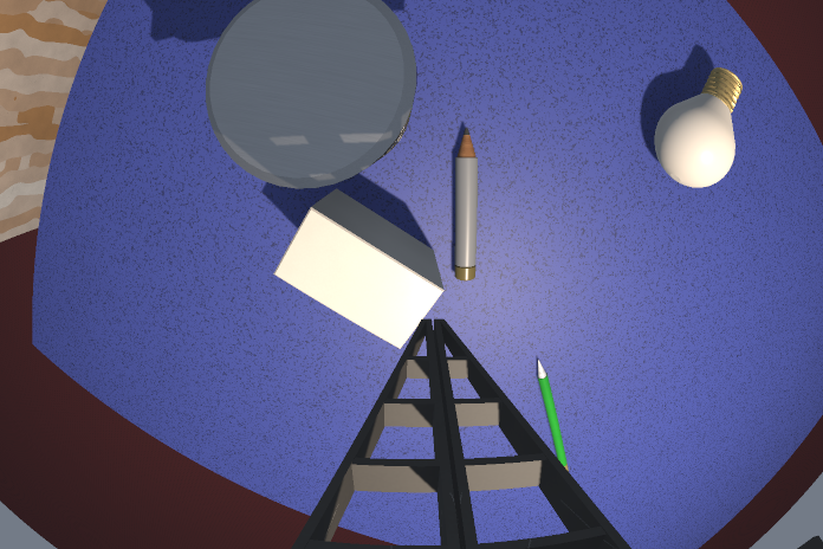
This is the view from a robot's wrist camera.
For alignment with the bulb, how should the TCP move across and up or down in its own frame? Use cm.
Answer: 16.1 right, then 7.2 up
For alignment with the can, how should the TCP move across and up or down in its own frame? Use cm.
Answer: 3.8 left, then 7.3 up
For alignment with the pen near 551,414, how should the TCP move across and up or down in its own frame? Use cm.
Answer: 10.6 right, then 14.7 down
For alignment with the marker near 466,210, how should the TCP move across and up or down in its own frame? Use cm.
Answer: 2.6 right, then 1.4 up
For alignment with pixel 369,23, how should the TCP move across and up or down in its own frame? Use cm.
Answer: 1.9 left, then 9.2 up
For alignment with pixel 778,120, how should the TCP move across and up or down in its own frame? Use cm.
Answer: 31.3 right, then 10.6 up
